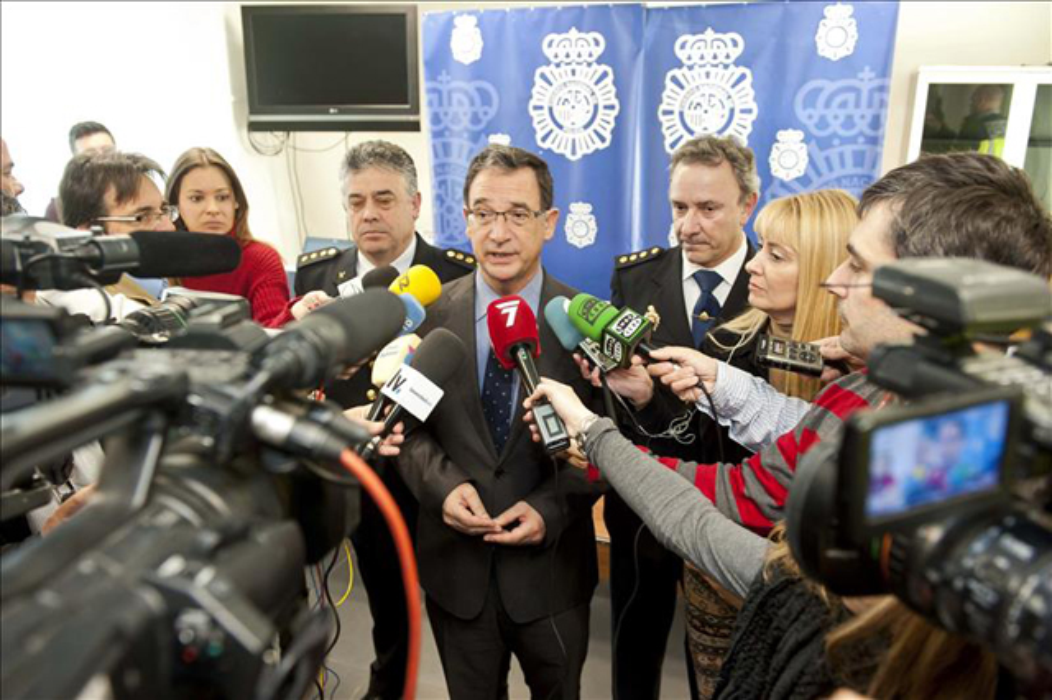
Camera distance of the striped shirt at 778,457? Give it in m. Answer: 1.183
Camera distance of the recording device at 947,467? Give it in m. Answer: 0.726
Camera distance of the black suit jacket at 497,485? Give it in m. Answer: 1.565
Camera distance of the point at 181,386? Give it in m. Answer: 0.718
Camera distance of the microphone at 520,357? Give it in m. Answer: 1.446
